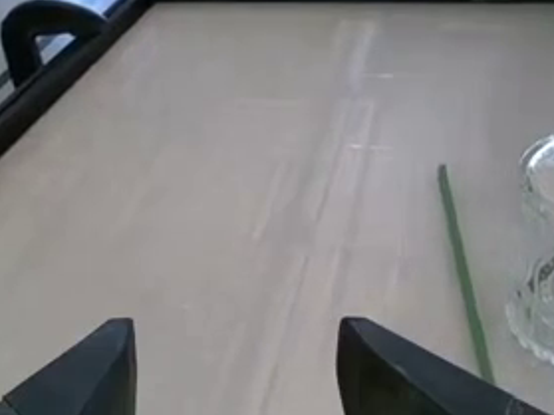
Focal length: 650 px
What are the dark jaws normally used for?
They are used to grip and pick up objects.
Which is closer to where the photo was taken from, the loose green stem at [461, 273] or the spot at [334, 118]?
loose green stem at [461, 273]
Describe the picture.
Two dark gripper jaws point over a pale, shiny surface with a thin green strip and clear glass objects on the right, and a black curved piece at the top left.
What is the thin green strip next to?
It is next to the clear glass objects on the right.
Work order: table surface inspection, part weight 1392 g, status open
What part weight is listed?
1392 g
